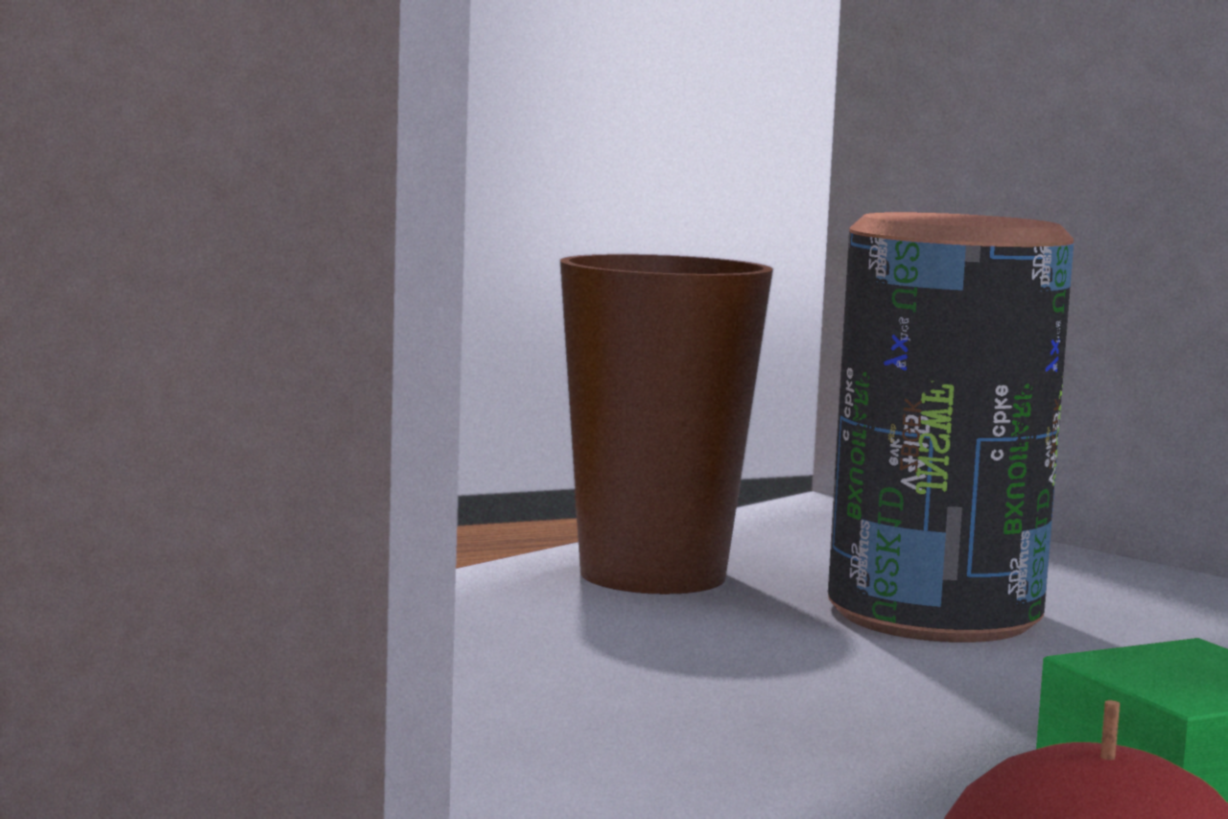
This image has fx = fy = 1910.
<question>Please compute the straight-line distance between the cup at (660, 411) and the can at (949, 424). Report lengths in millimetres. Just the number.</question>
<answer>91</answer>
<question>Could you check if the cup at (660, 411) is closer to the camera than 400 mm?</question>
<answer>no</answer>
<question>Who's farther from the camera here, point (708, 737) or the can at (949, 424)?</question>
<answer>can at (949, 424)</answer>
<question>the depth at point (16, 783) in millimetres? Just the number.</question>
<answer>369</answer>
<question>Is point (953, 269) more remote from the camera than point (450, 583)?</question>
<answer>yes</answer>
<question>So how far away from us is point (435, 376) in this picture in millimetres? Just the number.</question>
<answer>289</answer>
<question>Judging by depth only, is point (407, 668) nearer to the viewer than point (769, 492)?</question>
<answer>yes</answer>
